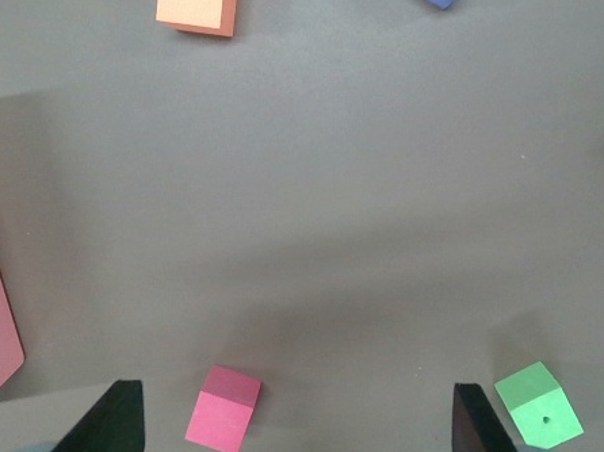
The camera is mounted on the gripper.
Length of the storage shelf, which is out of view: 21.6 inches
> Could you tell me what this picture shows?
A view from above of a plain grey surface with a few brightly coloured blocks scattered near the edges, and two dark gripper fingers at the bottom.
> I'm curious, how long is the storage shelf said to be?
The storage shelf is given as 21.6 inches long.
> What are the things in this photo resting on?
A smooth, plain grey surface
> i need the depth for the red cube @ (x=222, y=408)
56.3cm.
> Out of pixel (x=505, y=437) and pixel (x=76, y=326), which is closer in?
Pixel (x=505, y=437).
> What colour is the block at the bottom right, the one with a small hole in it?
It is green.
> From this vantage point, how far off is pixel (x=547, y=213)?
55.6cm.
